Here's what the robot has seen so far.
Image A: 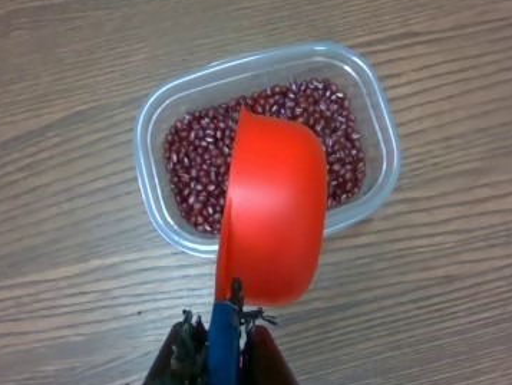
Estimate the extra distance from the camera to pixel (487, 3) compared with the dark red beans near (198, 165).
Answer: 2.3 inches
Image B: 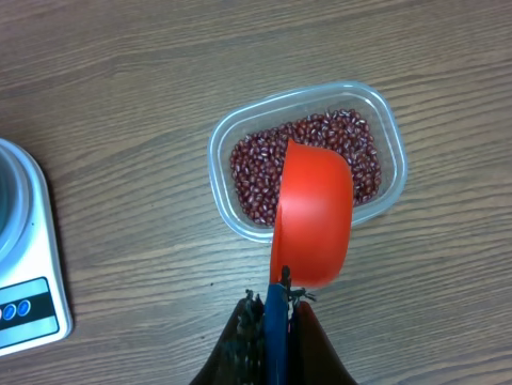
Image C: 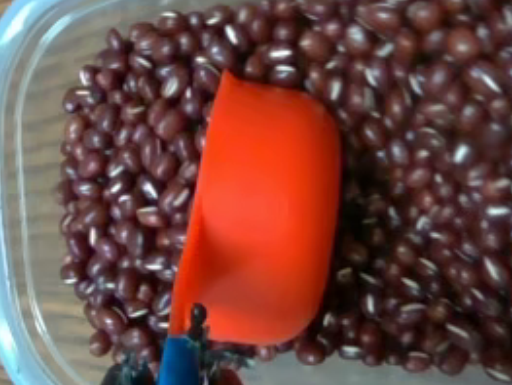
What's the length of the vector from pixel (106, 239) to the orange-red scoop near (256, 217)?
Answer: 1.9 inches
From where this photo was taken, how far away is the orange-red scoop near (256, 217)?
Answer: 5.0 inches
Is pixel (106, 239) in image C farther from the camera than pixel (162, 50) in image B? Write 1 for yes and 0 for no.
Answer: 0
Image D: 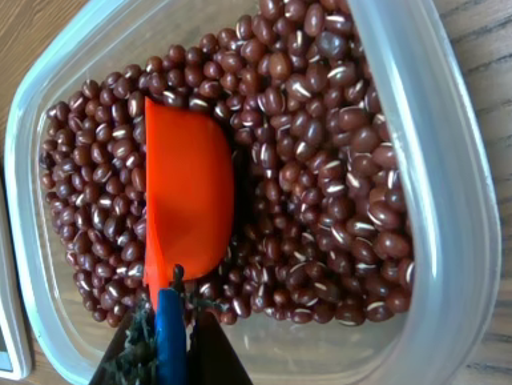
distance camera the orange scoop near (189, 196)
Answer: 4.8 inches
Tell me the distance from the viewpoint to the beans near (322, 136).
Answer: 4.8 inches
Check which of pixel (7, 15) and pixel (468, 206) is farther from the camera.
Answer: pixel (7, 15)
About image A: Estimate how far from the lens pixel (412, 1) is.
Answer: 14.8 inches
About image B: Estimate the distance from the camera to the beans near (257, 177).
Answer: 12.4 inches
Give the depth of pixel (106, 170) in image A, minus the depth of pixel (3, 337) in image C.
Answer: 8.0 inches
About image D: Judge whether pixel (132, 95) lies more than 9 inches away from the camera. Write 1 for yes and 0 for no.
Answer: 0
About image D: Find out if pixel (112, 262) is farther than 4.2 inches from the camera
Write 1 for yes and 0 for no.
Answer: 1
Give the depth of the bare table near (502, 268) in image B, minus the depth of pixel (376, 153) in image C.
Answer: 6.5 inches
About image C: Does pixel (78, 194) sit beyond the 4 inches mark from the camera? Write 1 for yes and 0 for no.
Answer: 1
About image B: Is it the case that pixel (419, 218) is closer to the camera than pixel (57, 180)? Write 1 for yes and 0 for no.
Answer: 1
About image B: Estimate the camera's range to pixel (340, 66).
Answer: 14.3 inches
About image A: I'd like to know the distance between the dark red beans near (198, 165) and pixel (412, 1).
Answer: 8.7 inches
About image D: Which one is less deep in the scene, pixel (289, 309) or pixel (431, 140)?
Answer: pixel (431, 140)
